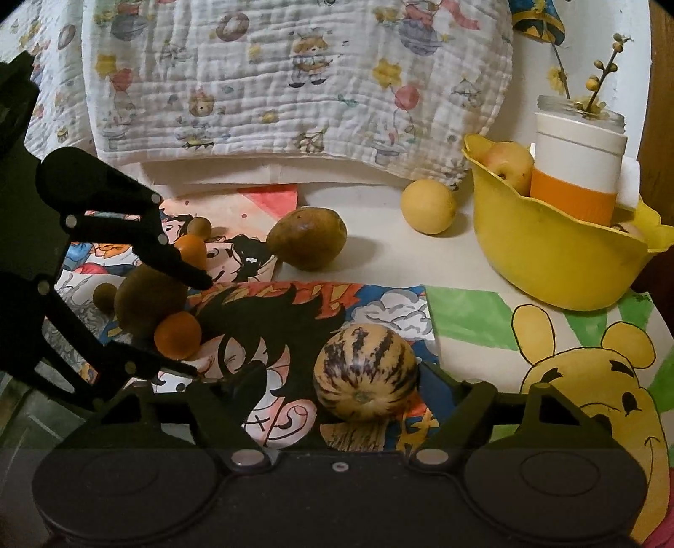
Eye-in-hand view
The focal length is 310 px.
I'd like the distance from the camera to the quilted blanket located at 295,76. (in centimetres) Maybe 25.4 cm.
Is the distance from the camera to the orange-banded white cup located at 578,177 smaller than the distance from the camera to the striped tan melon located at 366,373? No
For this photo, is the brown pear located at 307,238 or the kiwi located at 148,302 closer to the camera? Closer: the kiwi
Which of the yellow round fruit located at 427,207 and the orange located at 177,336 is at the greater distance from the camera? The yellow round fruit is deeper.
Let me check the distance from the quilted blanket located at 295,76 to the orange located at 177,336. (in centimetres) roughly 25.6 cm
